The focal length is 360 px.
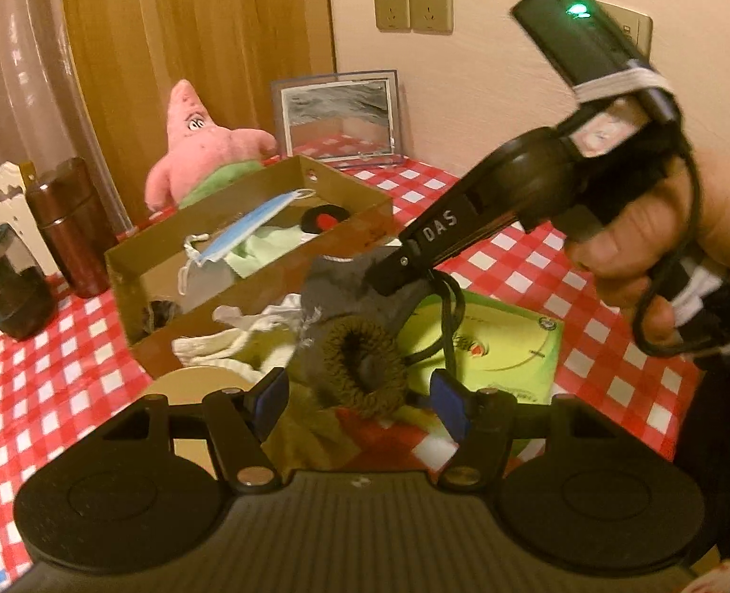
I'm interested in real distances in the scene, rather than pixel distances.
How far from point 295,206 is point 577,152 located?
472mm

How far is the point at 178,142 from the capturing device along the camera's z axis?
0.46m

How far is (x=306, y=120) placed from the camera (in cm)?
55.2

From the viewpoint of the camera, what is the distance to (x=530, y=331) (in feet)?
0.77

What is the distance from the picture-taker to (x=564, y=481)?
0.05m

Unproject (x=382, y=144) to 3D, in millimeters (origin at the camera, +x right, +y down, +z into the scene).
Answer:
(31, -265, 578)

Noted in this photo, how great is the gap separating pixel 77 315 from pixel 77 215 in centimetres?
14.7

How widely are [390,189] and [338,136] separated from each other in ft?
0.46

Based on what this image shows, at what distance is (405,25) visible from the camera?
46.2cm

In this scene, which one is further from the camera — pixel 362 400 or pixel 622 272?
pixel 362 400

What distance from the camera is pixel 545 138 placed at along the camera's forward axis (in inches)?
4.07

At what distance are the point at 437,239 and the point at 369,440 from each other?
0.19m

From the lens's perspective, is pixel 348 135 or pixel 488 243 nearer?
pixel 488 243

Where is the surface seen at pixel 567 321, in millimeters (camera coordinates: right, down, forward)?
(221, 28, 341)

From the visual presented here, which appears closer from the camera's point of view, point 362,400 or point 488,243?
point 362,400

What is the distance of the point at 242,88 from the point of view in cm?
55.2

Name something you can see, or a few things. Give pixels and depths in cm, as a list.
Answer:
- brown knit cuff (364, 368): 19.9 cm

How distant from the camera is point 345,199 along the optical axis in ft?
1.61
